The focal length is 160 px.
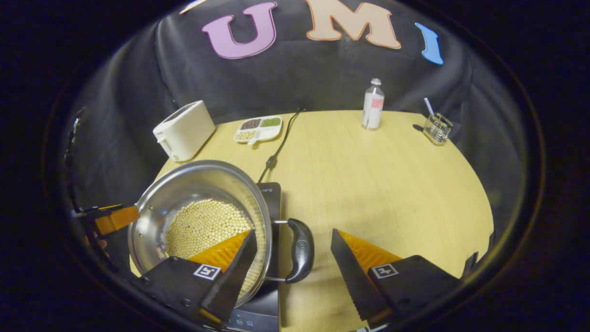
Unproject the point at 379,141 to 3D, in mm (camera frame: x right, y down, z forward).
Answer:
(267, -91, 434)

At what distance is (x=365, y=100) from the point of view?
1.373 feet

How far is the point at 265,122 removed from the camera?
0.542 m

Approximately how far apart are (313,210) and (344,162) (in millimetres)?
168

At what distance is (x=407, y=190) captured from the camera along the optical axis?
29.3cm

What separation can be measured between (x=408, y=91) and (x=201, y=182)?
825 millimetres

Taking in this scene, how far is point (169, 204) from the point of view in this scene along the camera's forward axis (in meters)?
0.220

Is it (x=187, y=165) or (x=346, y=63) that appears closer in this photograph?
(x=187, y=165)

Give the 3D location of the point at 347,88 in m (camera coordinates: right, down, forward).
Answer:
(0.211, -0.354, 0.529)

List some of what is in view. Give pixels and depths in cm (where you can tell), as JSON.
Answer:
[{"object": "small bottle", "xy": [373, 104], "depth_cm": 40.2}, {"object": "round wooden table", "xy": [380, 176], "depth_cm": 33.8}, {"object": "cooktop", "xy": [273, 195], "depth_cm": 26.9}, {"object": "pot", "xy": [193, 185], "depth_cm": 23.5}, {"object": "wire holder", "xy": [438, 128]}]

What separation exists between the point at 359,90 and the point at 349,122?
0.184 metres

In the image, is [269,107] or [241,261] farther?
[269,107]

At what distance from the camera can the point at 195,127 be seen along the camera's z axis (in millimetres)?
451

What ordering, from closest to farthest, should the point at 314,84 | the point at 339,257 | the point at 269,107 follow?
the point at 339,257
the point at 314,84
the point at 269,107

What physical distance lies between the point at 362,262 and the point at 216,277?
96mm

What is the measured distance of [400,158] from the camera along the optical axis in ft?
1.211

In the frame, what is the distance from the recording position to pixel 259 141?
488 millimetres

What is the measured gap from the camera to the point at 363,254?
91 millimetres
